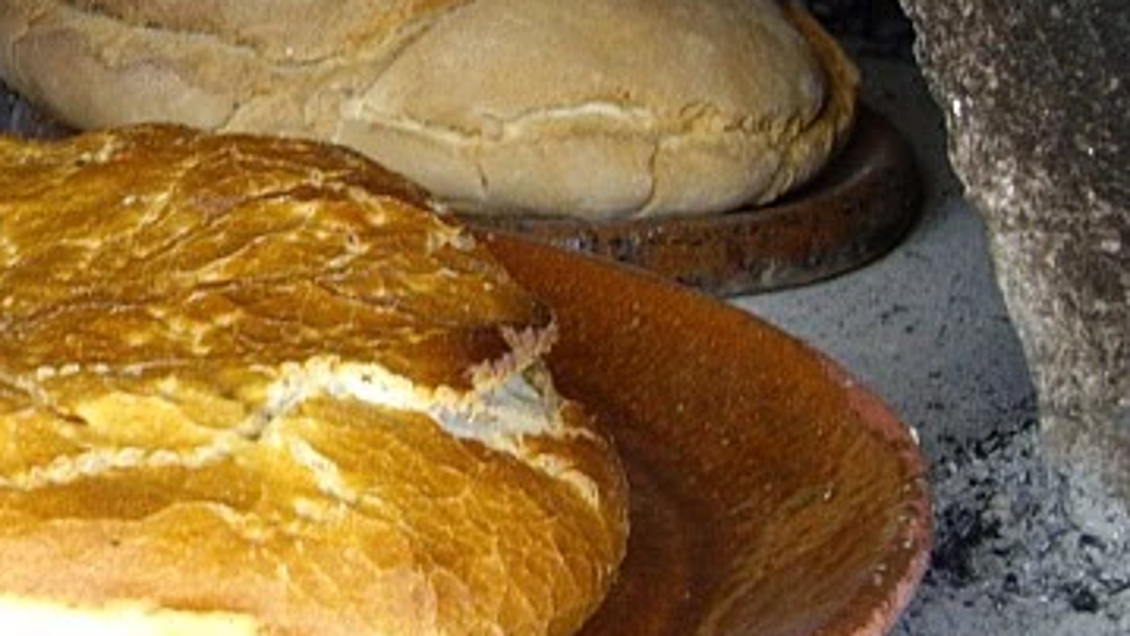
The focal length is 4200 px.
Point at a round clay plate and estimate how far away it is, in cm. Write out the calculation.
Position in the image: (766, 231)
Edges: (480, 225), (920, 193)
Size in pixels = √((920 - 480)² + (225 - 193)²) = 441 px
True size ≈ 14.7 cm
Depth = focal length × true size / size in pixels = 4200 × 14.7 / 441 = 140.0 cm
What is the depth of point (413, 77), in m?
1.368
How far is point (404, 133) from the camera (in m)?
1.367
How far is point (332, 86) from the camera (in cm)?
137.2
